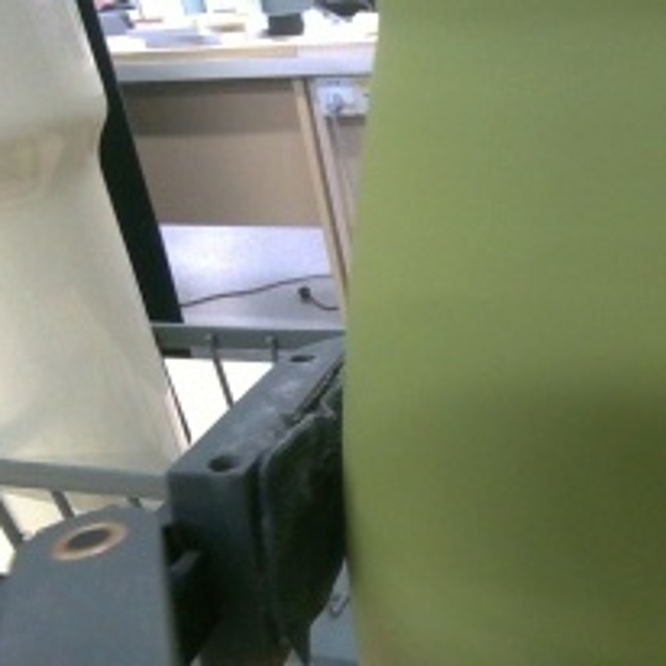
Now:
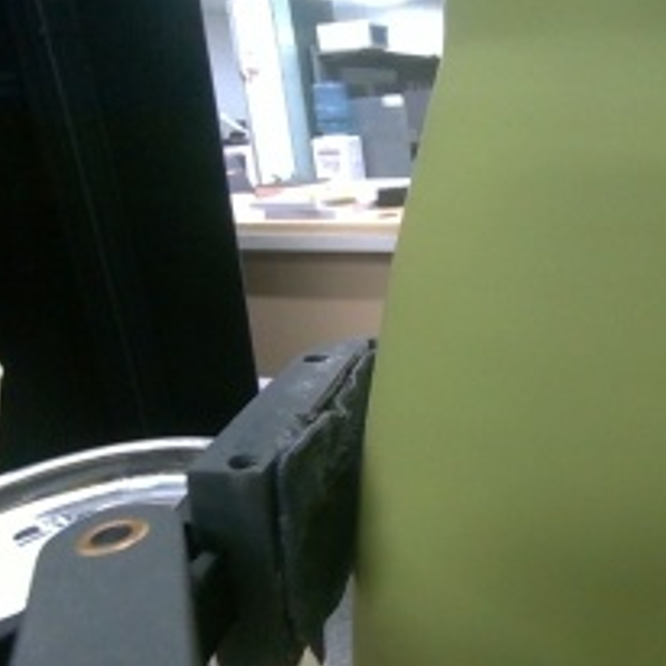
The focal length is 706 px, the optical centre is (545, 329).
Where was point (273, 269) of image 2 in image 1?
[159, 105]
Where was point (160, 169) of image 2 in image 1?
out of view
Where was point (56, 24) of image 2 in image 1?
out of view
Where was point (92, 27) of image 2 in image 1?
out of view
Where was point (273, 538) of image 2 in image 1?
on the gripper
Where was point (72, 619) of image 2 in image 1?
on the gripper
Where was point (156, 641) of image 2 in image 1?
on the gripper
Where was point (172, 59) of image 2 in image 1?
out of view
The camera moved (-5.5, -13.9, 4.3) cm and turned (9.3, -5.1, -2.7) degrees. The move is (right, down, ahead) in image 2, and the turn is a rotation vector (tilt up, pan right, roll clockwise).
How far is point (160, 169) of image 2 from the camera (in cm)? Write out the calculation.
Match in image 1: out of view, so can't triangulate
Depth by eye ≈ 133.0 cm
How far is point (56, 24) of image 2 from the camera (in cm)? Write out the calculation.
Match in image 1: out of view, so can't triangulate
Depth by eye ≈ 115.3 cm
